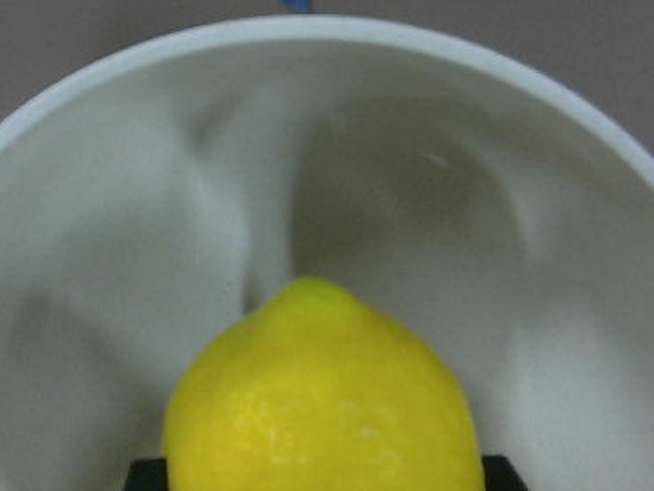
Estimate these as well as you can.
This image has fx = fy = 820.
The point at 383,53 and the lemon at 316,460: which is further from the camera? point at 383,53
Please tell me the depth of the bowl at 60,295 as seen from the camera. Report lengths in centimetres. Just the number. 18.0
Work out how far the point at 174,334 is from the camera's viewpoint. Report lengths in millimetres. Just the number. 198
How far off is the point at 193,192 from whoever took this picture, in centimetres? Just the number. 19.0
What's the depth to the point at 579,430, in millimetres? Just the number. 208
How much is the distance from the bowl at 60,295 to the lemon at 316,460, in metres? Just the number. 0.079
